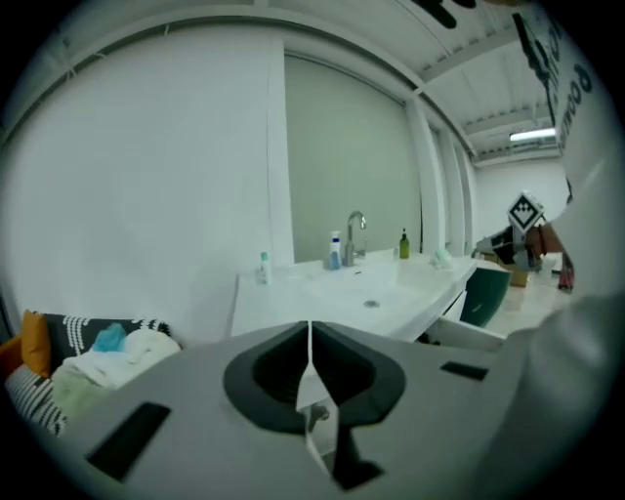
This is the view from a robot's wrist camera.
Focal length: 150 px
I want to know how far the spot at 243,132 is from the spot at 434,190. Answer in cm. About 185.0 cm.
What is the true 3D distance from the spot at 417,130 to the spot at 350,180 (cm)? About 143.0 cm.
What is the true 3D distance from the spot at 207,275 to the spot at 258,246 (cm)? About 24.1 cm.
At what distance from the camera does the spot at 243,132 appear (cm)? About 51.6 cm.
